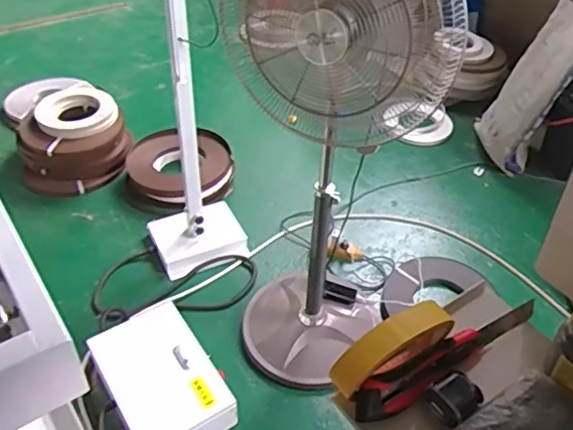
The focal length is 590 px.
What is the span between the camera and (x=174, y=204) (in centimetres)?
205.1

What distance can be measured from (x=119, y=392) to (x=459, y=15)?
4.033 feet

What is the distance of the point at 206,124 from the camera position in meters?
2.675

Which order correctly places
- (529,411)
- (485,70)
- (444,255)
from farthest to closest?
(485,70) → (444,255) → (529,411)

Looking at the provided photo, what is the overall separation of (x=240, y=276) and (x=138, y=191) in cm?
53.7

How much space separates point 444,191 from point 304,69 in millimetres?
1356

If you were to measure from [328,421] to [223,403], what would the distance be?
30.1cm

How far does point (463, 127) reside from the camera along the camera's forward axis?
2703mm

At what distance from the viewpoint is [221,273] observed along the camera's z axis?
1960 millimetres

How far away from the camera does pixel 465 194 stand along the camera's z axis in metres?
2.371

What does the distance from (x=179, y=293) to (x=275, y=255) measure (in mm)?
359

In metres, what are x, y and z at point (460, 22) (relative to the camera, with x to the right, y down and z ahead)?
(0.314, -0.347, 1.039)

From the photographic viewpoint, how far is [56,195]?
2.101 metres

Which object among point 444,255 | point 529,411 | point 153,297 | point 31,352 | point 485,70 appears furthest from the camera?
point 485,70

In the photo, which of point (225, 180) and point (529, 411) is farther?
point (225, 180)

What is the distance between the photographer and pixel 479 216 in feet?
7.445

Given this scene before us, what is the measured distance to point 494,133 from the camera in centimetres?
242.7

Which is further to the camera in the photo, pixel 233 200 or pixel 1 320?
pixel 233 200

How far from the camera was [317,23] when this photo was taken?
1120mm

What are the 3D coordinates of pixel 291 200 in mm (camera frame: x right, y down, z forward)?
(21, -54, 2249)

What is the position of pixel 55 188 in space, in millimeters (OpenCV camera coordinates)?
(-802, -93, 2127)

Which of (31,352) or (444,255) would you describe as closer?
(31,352)

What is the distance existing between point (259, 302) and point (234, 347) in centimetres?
16.4
